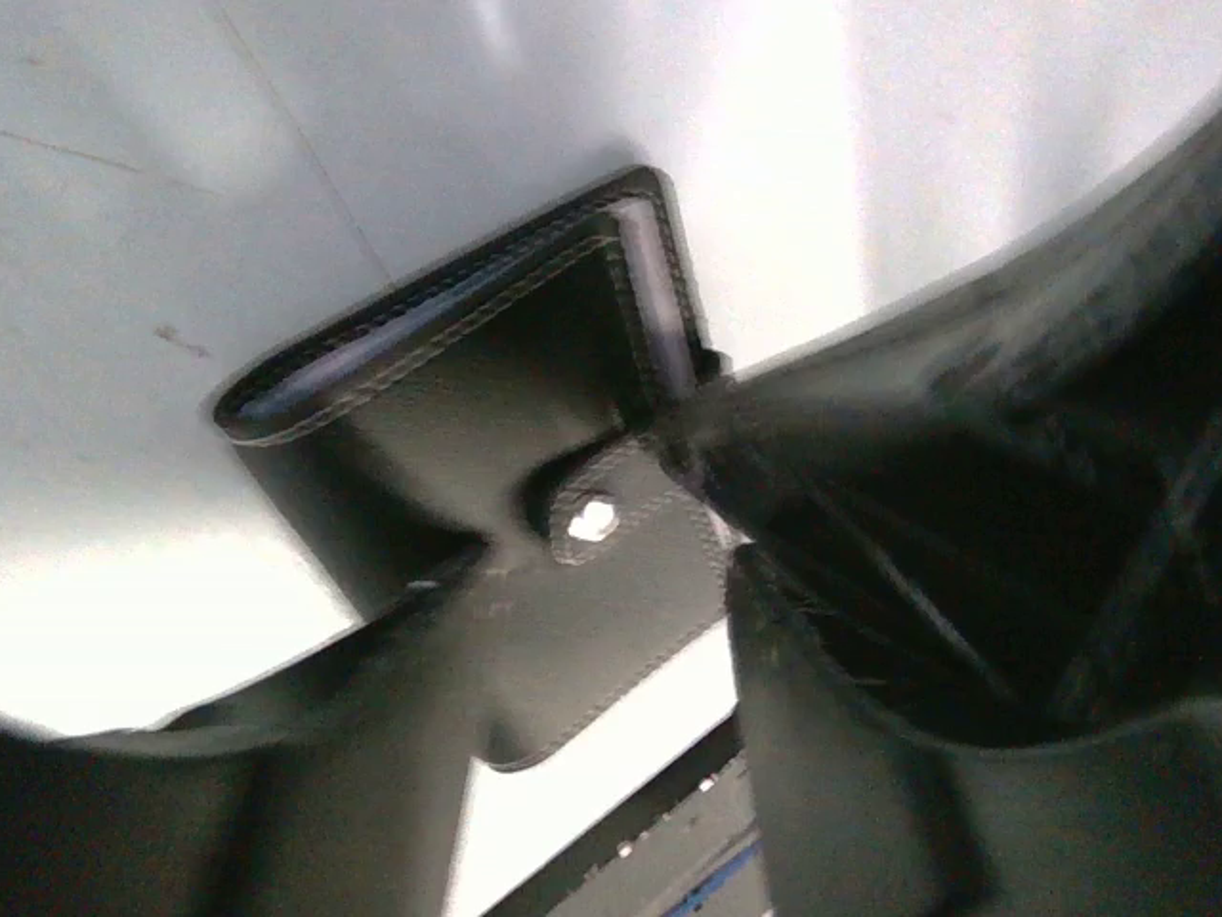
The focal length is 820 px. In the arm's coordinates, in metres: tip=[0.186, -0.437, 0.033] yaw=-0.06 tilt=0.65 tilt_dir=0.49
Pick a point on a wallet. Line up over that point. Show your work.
Wallet: at (438, 428)
Spot straight below the gripper: (566, 530)
Error right in the image ~ -0.022 m
Error up in the image ~ 0.028 m
Image right, in the arm's axes = (cos(yaw), sin(yaw)) = (cos(-0.06), sin(-0.06)) = (0.998, -0.060)
Image up, in the arm's axes = (-sin(yaw), cos(yaw)) = (0.060, 0.998)
Move = error right * image right + error up * image up = -0.022 * (0.998, -0.060) + 0.028 * (0.060, 0.998) = (-0.020, 0.029) m
Target = tip + move = (0.186, -0.437) + (-0.020, 0.029) = (0.166, -0.408) m
Length of the move = sqrt((-0.020)**2 + 0.029**2) = 0.035 m
Lined up already (within 0.02 m)? 0.035 >= 0.02, so no
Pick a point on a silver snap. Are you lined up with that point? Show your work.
Silver snap: at (594, 520)
Spot straight below the gripper: (566, 530)
Error right in the image ~ 0.006 m
Error up in the image ~ -0.001 m
Image right, in the arm's axes = (cos(yaw), sin(yaw)) = (cos(-0.06), sin(-0.06)) = (0.998, -0.060)
Image up, in the arm's axes = (-sin(yaw), cos(yaw)) = (0.060, 0.998)
Move = error right * image right + error up * image up = 0.006 * (0.998, -0.060) + (-0.001) * (0.060, 0.998) = (0.006, -0.001) m
Target = tip + move = (0.186, -0.437) + (0.006, -0.001) = (0.192, -0.438) m
Length of the move = sqrt(0.006**2 + (-0.001)**2) = 0.006 m
Lined up (within 0.02 m)? 0.006 < 0.02, so yes
